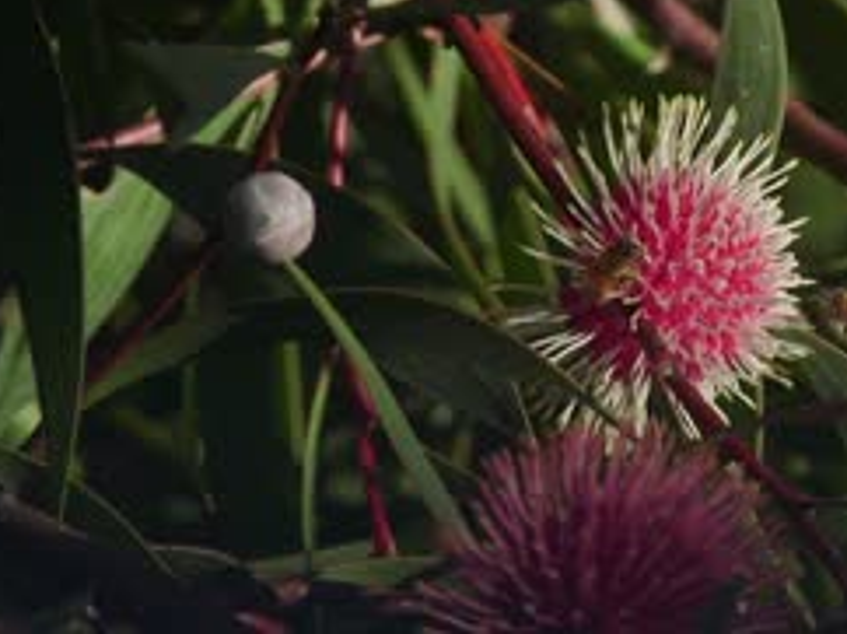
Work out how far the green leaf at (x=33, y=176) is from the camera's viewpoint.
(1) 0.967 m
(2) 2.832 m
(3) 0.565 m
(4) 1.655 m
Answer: 3
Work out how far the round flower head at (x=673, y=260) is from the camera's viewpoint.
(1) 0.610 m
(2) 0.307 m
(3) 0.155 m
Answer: 1
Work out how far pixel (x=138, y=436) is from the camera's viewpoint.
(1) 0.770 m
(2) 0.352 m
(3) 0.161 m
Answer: 1
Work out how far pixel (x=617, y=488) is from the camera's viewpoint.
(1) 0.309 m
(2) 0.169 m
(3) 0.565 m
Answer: 3
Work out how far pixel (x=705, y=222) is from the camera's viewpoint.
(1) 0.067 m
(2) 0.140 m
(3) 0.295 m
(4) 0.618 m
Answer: 4
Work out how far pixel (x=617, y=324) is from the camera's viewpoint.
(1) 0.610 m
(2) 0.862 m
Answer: 1
